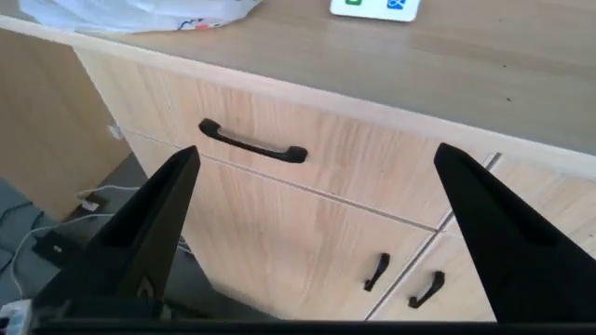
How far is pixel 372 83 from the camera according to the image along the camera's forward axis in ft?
0.886

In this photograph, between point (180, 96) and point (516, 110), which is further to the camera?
point (180, 96)

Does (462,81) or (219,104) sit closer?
(462,81)

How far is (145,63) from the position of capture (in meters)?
0.336

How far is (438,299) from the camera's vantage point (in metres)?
0.454

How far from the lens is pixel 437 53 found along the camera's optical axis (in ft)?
0.978

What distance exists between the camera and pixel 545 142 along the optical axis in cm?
23.6

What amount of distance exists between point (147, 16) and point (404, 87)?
0.865ft

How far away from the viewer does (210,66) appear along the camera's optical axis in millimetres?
296

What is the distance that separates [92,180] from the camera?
54.79 inches

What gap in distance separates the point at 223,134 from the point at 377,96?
0.207m

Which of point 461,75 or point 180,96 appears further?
point 180,96

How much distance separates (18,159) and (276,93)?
1261 mm

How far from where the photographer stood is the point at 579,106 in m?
0.262

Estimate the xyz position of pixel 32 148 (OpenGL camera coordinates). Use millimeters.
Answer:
(-972, 70, -1103)

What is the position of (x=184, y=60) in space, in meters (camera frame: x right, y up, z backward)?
(-0.113, 0.109, -0.305)

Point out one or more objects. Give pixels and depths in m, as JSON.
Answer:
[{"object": "drawer handle", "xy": [251, 144], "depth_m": 0.379}]

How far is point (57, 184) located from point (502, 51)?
1540mm
